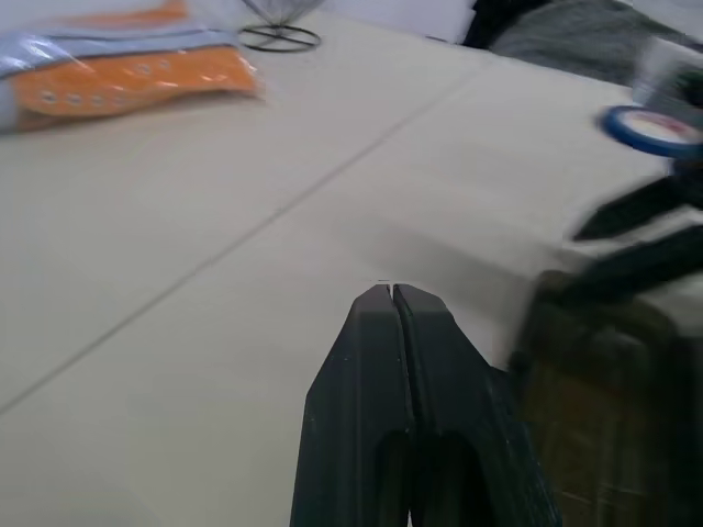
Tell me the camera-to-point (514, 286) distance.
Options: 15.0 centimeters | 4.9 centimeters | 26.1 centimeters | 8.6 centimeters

26.1 centimeters

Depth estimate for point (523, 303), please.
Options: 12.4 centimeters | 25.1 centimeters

25.1 centimeters

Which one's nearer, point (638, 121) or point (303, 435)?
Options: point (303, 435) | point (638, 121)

point (303, 435)

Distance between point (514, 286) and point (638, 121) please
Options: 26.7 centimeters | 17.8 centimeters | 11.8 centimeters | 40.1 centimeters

40.1 centimeters

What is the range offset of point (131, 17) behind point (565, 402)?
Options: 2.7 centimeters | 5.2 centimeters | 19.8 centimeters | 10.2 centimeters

19.8 centimeters

